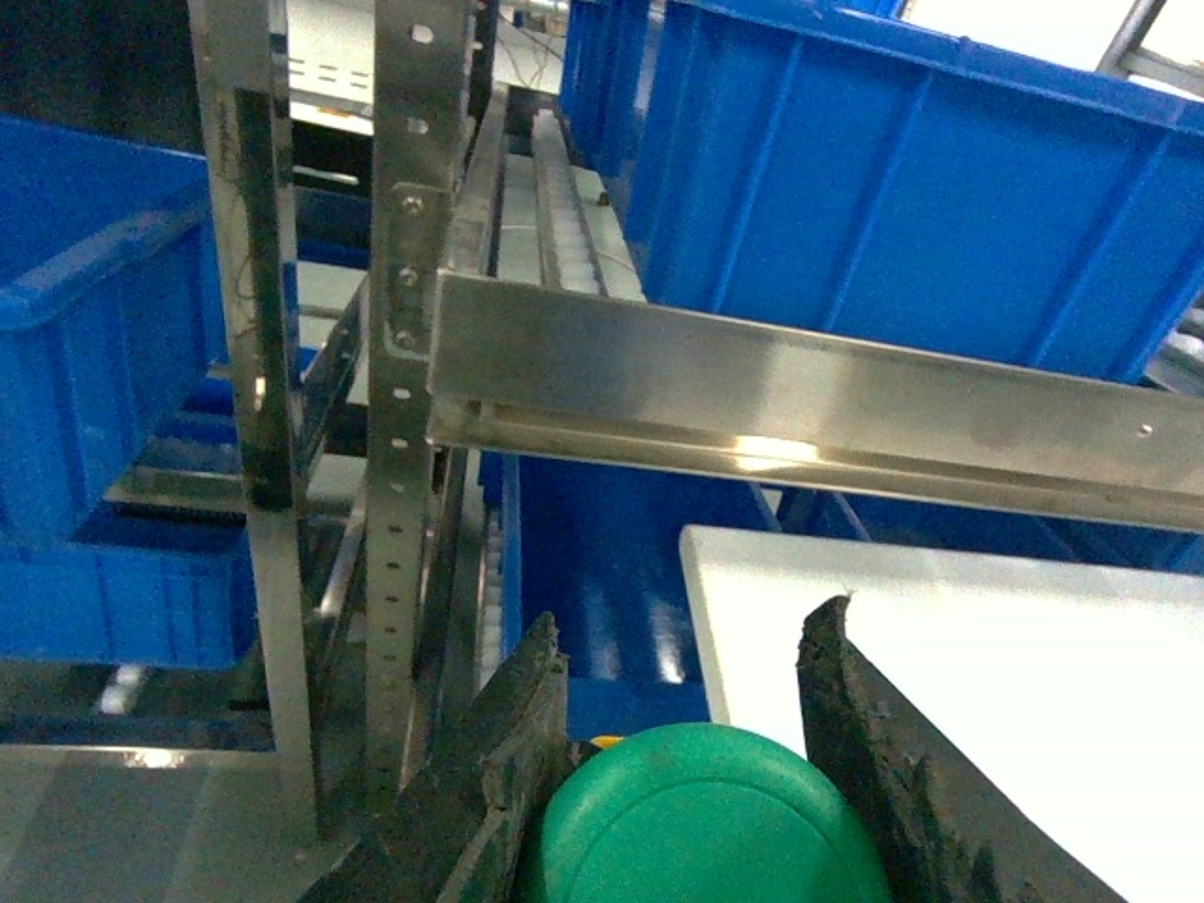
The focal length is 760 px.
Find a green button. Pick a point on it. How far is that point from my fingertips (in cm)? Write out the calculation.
Where the fingertips would meet: pixel (682, 634), depth ≈ 10.1 cm
Green button: pixel (700, 828), depth ≈ 7.2 cm
Forward = object depth − fingertip depth = 7.2 − 10.1 = -2.9 cm
Right of the fingertips ≈ -0.1 cm
Down from the fingertips ≈ 1.2 cm
Straight-line distance = √(forward² + right² + down²) = √((-2.9)² + (-0.1)² + 1.2²) = 3.1 cm
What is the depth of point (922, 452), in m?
0.46
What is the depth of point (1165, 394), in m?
0.46
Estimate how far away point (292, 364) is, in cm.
51.4
